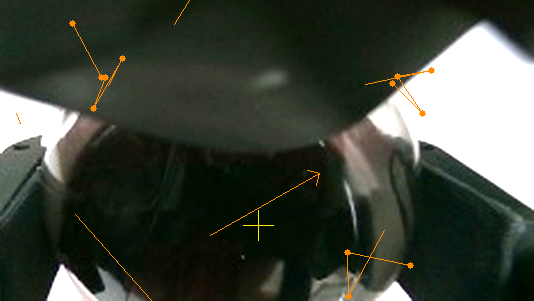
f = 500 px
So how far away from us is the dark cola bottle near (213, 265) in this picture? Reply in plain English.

The depth is 0.074 metres.

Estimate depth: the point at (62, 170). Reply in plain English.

Close to 0.080 metres.

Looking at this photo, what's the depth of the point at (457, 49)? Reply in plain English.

Looks like 0.339 metres.

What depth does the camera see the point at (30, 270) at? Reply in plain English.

I'd say 0.080 metres.

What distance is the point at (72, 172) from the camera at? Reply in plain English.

It's roughly 0.078 metres from the lens.

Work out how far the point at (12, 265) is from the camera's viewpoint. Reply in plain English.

Roughly 0.072 metres.

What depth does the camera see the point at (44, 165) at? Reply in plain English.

It's about 0.085 metres away.

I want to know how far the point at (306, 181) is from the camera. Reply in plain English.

Depth: 0.076 metres.

